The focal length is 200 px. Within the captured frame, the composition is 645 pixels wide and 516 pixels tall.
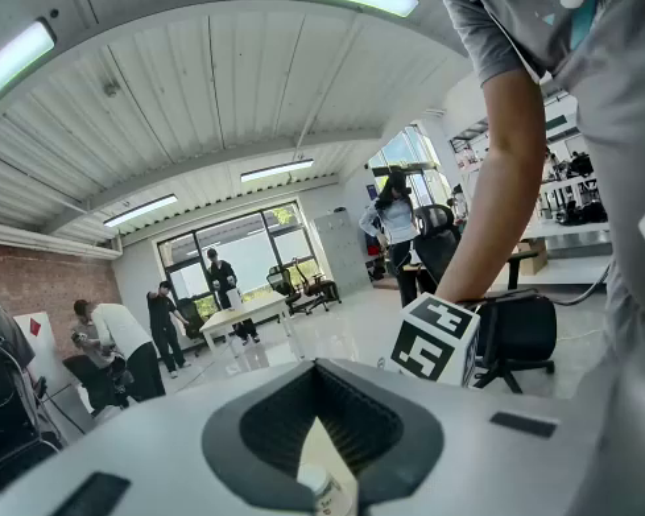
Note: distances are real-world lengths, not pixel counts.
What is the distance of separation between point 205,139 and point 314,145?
1.721 meters

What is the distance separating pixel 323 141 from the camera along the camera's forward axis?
10.259 ft

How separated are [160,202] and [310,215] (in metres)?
3.056

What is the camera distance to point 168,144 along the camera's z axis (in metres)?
1.955

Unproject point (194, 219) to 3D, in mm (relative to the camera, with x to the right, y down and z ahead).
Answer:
(-2845, -861, 3933)

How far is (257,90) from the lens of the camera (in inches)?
71.79

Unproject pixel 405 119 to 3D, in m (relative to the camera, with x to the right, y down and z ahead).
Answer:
(1.535, -2.538, 3.090)

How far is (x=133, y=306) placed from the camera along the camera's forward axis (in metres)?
3.313

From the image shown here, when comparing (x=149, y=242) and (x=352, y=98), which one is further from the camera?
(x=149, y=242)

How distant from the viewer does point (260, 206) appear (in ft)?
14.457

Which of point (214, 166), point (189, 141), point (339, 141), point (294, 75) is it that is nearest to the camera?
point (294, 75)

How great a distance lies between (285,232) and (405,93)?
142.43 inches

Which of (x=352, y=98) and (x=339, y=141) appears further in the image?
(x=339, y=141)

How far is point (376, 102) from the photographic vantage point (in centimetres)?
268.8

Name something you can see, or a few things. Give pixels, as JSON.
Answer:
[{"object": "cup", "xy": [325, 495]}]

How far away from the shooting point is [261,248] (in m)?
4.384

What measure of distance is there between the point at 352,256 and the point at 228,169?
10.551ft

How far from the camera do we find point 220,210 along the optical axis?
13.539ft
